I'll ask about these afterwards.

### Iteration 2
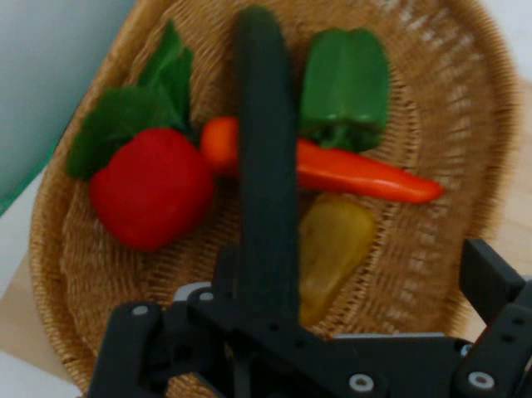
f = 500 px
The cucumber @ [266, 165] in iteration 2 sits 12.0 inches from the camera.
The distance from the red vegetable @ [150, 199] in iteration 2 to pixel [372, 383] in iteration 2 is 9.1 inches.

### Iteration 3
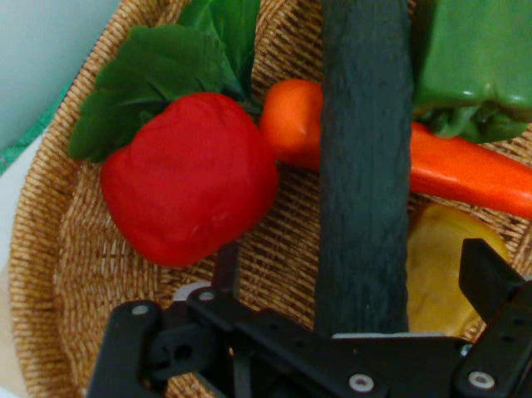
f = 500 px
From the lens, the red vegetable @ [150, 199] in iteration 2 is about 12.0 inches away.
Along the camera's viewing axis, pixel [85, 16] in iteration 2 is 20.2 inches out.
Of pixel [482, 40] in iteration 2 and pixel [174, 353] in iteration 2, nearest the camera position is pixel [174, 353] in iteration 2.
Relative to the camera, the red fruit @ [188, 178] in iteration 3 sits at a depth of 8.0 inches.
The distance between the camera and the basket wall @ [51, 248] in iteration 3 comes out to 8.6 inches.
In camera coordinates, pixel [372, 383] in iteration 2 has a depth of 3.6 inches.
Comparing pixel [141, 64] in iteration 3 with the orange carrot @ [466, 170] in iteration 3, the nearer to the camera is pixel [141, 64] in iteration 3.
